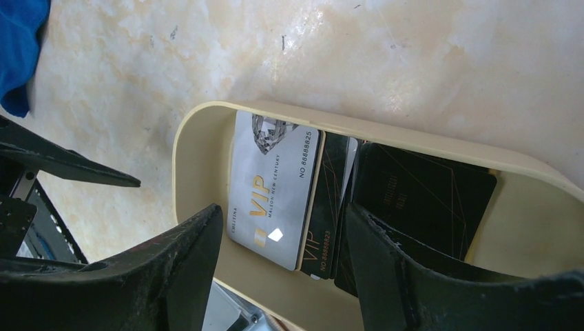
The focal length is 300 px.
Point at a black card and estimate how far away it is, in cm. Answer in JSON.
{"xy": [317, 258], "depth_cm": 16.8}
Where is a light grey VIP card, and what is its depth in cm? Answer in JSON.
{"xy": [274, 143], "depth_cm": 16.2}
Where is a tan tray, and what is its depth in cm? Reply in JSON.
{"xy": [528, 243], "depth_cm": 12.1}
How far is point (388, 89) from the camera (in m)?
0.142
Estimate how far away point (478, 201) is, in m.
0.123
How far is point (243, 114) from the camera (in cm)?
16.9
